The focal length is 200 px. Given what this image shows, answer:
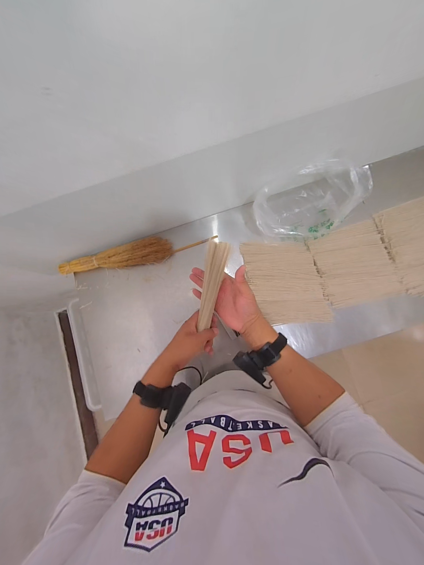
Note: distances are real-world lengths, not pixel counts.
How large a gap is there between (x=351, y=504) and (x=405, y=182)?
3.292ft

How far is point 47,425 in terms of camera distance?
1.104 metres

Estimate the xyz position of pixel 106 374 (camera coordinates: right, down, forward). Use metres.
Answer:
(-0.362, 0.315, 0.701)

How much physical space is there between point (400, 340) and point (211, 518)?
1836 millimetres

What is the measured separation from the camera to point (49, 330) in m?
1.347

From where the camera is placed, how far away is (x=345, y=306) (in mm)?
713

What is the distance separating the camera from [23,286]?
3.803 ft

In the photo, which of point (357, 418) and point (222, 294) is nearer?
point (357, 418)

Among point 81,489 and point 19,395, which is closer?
point 81,489

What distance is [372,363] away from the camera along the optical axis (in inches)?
58.17

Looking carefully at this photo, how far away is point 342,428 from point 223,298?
29.4 cm

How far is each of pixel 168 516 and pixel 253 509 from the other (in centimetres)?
8.9

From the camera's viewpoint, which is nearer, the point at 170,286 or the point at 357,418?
the point at 357,418

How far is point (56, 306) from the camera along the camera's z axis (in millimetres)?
1393

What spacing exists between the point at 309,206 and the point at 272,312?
1.396 feet

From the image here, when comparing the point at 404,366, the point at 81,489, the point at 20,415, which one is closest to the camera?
the point at 81,489

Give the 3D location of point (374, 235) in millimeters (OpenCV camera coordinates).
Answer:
(583, -170, 733)

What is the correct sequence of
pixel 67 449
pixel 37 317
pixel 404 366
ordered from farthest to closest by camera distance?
pixel 404 366
pixel 37 317
pixel 67 449

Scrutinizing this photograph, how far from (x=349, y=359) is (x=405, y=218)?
116.2cm

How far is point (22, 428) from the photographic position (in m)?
1.014

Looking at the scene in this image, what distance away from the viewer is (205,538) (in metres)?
0.176

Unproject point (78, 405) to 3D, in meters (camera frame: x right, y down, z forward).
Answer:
(-0.908, 0.838, 1.394)

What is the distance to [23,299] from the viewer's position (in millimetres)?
1190
